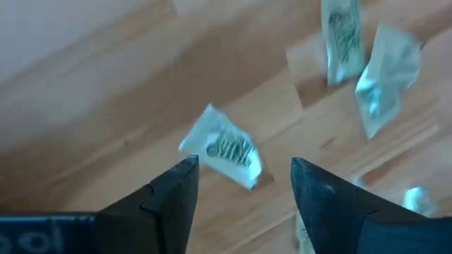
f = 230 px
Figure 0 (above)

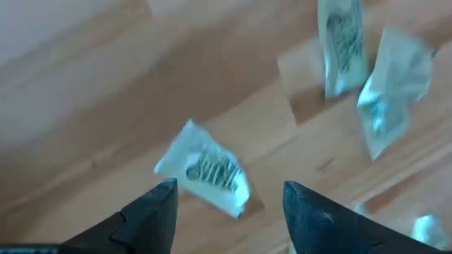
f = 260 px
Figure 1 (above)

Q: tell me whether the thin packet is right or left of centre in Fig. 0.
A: right
